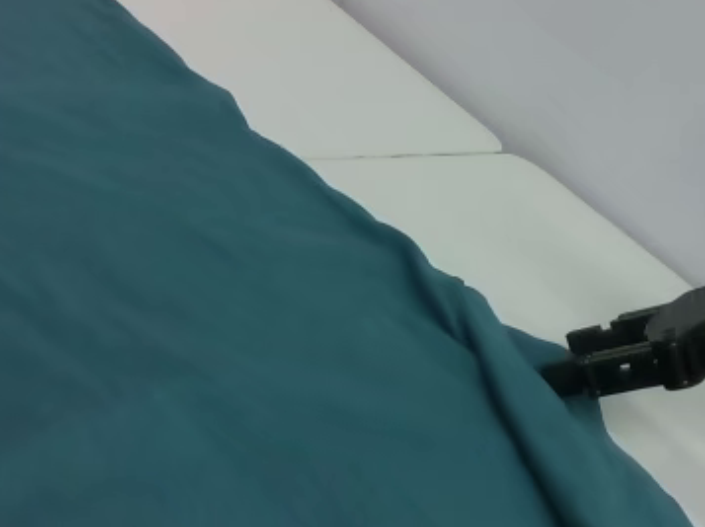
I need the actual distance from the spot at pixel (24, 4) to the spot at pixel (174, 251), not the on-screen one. 21.8cm
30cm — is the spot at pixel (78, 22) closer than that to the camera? No
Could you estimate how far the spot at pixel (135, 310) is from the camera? 45.8cm
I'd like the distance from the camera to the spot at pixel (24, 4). 65.5cm
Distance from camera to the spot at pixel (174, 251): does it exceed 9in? Yes
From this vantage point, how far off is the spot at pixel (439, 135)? 86.4cm
